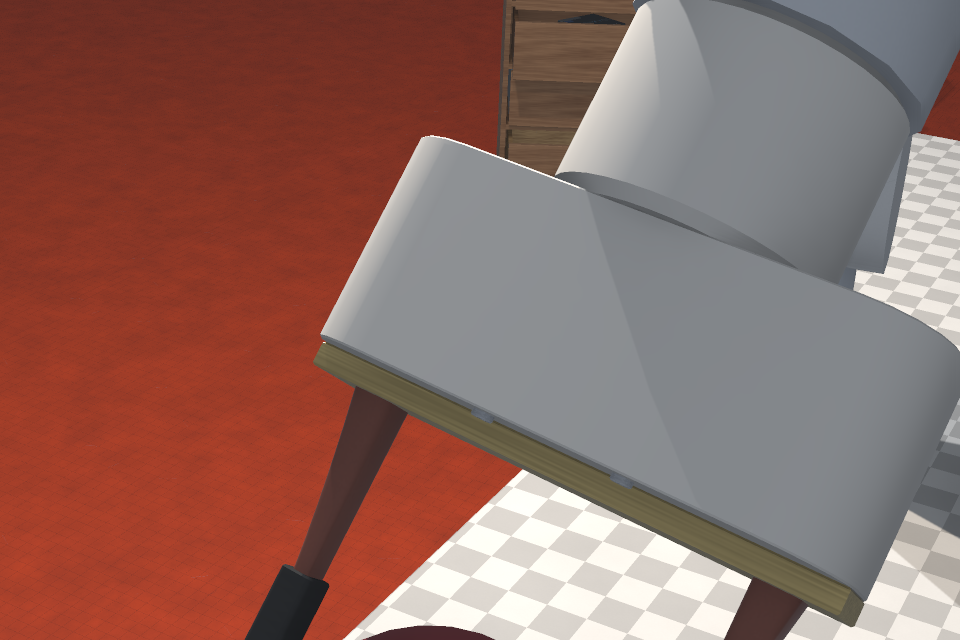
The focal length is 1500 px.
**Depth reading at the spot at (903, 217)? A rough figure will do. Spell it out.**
One hundred fifteen centimetres

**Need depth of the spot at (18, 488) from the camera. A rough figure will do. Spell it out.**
Two hundred centimetres

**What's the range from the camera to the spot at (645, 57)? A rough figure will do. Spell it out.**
Thirty-two centimetres

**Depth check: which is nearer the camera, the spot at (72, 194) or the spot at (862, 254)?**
The spot at (862, 254)

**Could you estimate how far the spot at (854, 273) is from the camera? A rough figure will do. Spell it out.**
Seventy-nine centimetres

